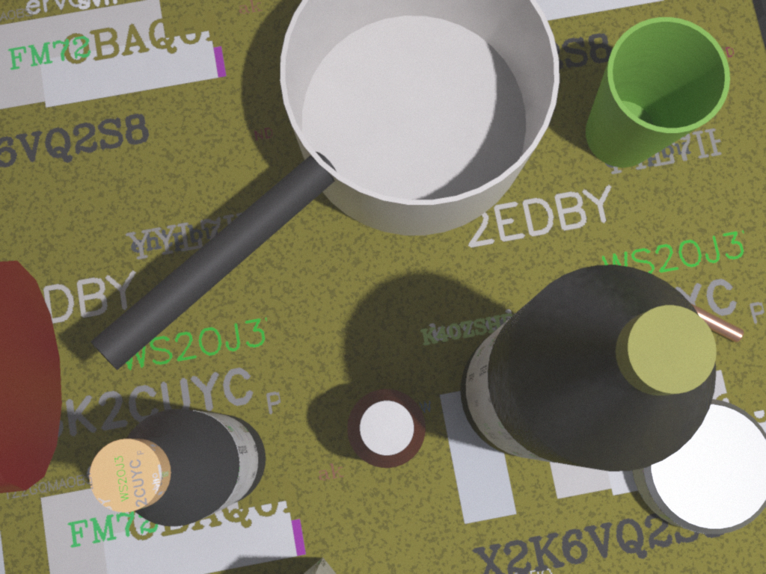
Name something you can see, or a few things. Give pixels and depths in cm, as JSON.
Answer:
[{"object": "bottle", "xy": [594, 373], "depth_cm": 33.7}, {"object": "cup", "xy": [656, 90], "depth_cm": 61.5}]

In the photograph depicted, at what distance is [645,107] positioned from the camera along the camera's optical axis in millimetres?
637

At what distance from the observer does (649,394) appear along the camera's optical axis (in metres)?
0.319

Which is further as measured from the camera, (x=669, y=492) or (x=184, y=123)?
(x=184, y=123)

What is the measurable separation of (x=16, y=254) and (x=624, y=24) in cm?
46.3

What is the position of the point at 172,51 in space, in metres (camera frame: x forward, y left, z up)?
(0.651, 0.152, 0.170)

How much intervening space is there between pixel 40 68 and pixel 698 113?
0.454 m

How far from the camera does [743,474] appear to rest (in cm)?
57.0

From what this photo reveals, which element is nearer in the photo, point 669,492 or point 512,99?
point 669,492

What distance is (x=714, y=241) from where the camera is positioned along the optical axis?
2.067 ft

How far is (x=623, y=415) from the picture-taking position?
13.39 inches

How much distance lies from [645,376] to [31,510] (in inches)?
17.78

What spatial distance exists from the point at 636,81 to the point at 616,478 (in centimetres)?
26.9

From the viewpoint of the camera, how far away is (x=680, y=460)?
22.48 inches

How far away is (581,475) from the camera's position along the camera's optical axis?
60.4 centimetres

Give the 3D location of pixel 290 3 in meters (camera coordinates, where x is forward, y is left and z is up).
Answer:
(0.657, 0.067, 0.207)

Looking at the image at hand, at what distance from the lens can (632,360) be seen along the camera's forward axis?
1.000 feet
